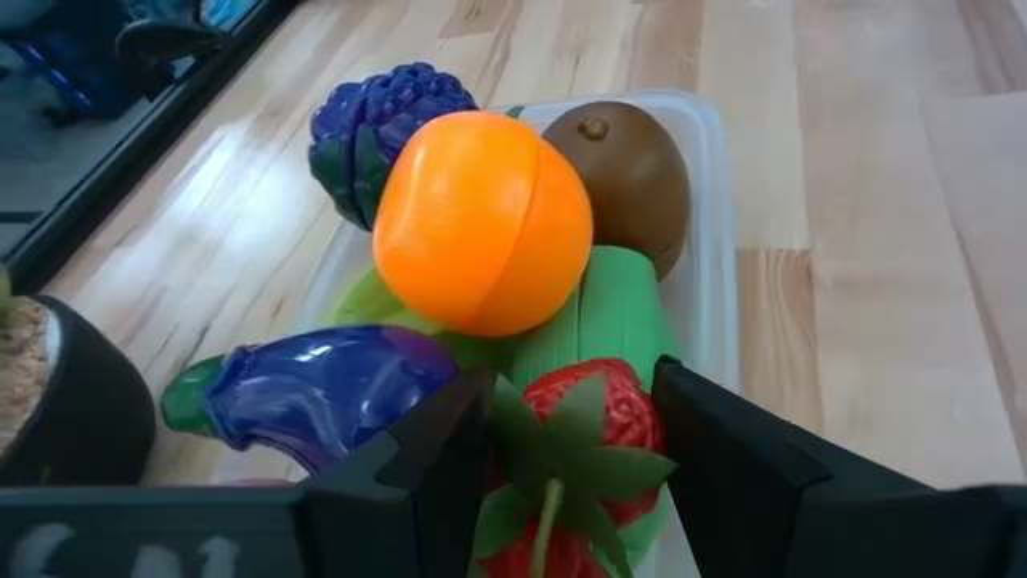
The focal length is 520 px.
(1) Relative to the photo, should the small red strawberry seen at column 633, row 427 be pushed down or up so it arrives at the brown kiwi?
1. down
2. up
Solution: 2. up
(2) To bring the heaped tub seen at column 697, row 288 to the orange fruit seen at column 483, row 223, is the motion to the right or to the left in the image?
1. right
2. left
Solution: 2. left
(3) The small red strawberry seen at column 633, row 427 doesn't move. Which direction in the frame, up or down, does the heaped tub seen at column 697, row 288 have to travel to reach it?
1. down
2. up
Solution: 1. down
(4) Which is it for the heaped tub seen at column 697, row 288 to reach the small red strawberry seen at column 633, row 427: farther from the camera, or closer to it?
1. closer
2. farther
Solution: 1. closer
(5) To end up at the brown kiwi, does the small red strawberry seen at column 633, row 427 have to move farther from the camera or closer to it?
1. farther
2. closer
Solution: 1. farther
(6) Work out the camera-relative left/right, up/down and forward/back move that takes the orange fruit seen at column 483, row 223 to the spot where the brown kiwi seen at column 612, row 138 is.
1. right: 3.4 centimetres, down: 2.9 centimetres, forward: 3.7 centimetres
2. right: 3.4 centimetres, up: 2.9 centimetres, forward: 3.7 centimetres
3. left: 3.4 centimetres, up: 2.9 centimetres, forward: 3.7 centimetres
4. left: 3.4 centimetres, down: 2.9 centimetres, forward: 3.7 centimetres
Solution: 2. right: 3.4 centimetres, up: 2.9 centimetres, forward: 3.7 centimetres
